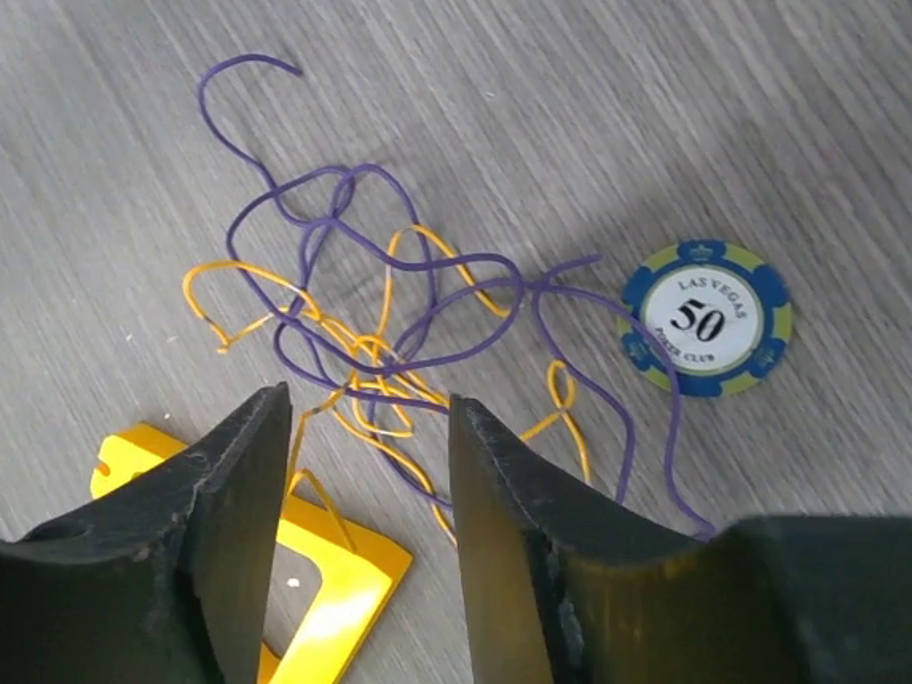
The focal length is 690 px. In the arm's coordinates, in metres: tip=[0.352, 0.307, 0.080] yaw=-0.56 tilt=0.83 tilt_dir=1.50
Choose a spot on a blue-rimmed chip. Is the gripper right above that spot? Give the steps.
Blue-rimmed chip: pixel (707, 295)
Going straight down, the gripper lands at: (468, 352)
Offset right in the image ≈ 0.064 m
Offset up in the image ≈ 0.021 m
Image right, in the arm's axes = (cos(yaw), sin(yaw)) = (cos(-0.56), sin(-0.56)) = (0.847, -0.531)
Image up, in the arm's axes = (-sin(yaw), cos(yaw)) = (0.531, 0.847)
Move = offset right × image right + offset up × image up = 0.064 × (0.847, -0.531) + 0.021 × (0.531, 0.847) = (0.065, -0.016) m
Target = tip + move = (0.352, 0.307) + (0.065, -0.016) = (0.417, 0.291) m
Length of the move = √(0.065² + (-0.016)²) = 0.067 m
Lined up (within 0.02 m)? 0.067 ≥ 0.02, so no
